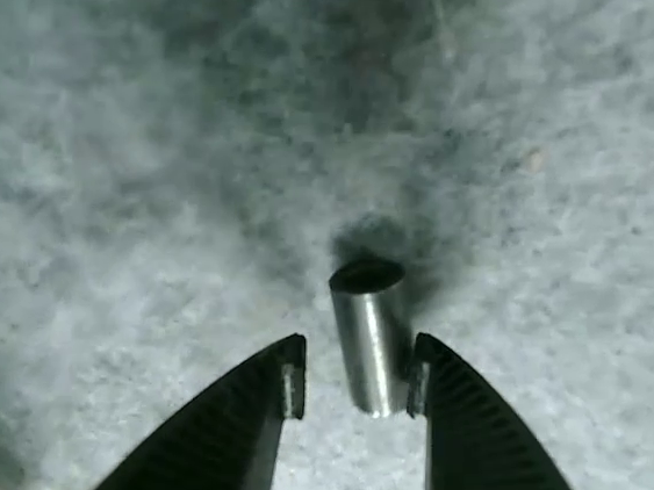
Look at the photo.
<question>I need to know if the sleeve at pixel (x=369, y=334) is closer than 20 cm to the camera. Write 1 for yes and 0 for no.</question>
<answer>1</answer>
<question>Of the spot at (x=333, y=456) and the spot at (x=245, y=482), which sits deeper in the scene?</question>
<answer>The spot at (x=333, y=456)</answer>
<question>quick q: the spot at (x=599, y=9) farther from cam than the spot at (x=286, y=324)? Write 1 for yes and 0 for no.</question>
<answer>0</answer>
<question>How far back from the lens is the spot at (x=403, y=114), in cm?</question>
<answer>Around 11.1 cm</answer>
<question>How far away does the spot at (x=142, y=87) sit from the point where this was shot, in cm?</question>
<answer>Around 11.2 cm</answer>
<question>5.6 cm — is the spot at (x=228, y=13) closer than that to the camera? Write 1 for yes and 0 for no.</question>
<answer>0</answer>
